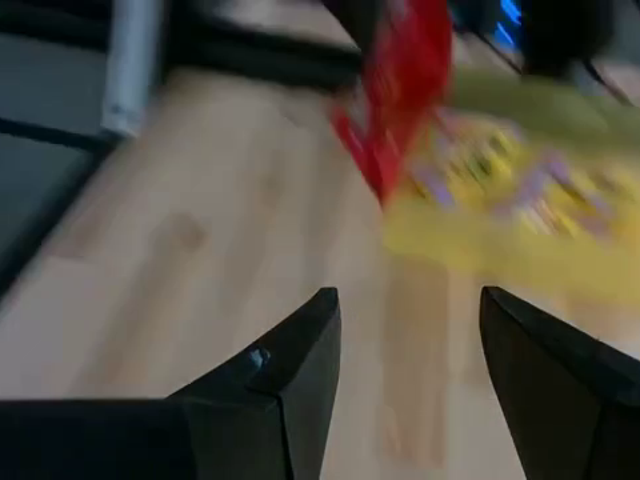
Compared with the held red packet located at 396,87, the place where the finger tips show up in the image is lower.
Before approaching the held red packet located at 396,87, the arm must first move 6 mm left and 52 mm up.
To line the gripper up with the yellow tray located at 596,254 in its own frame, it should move 136 mm right and 58 mm down.
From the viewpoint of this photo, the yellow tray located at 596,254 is 294 mm away.
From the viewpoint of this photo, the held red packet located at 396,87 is 132 mm away.
